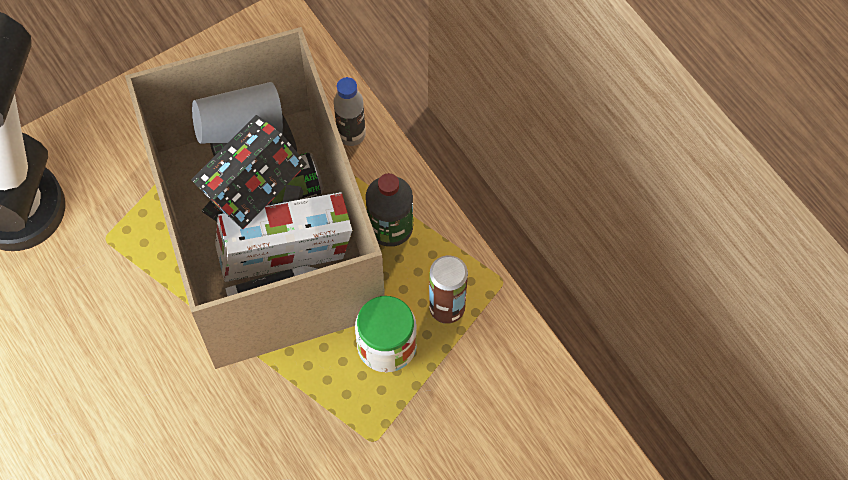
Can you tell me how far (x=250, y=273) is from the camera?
6.213ft

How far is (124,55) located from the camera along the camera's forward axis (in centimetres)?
294.3

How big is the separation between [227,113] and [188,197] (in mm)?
255

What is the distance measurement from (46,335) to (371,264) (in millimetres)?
524

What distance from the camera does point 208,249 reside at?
6.550 feet

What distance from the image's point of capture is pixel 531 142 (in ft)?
8.039

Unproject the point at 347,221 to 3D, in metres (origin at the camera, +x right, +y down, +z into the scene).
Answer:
(-0.107, -0.026, 1.854)

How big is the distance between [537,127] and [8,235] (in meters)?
0.941

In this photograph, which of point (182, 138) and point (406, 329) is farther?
point (182, 138)

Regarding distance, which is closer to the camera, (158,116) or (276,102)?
(276,102)

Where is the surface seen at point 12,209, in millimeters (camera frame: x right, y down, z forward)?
(-585, -43, 1883)

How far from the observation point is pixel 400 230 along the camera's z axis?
1.959 meters

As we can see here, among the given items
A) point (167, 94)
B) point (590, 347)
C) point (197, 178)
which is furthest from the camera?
point (590, 347)

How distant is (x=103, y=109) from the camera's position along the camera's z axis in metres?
2.104

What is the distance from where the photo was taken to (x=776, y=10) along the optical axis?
299.7cm

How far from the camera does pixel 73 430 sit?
1.881 metres

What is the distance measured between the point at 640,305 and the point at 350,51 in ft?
3.113
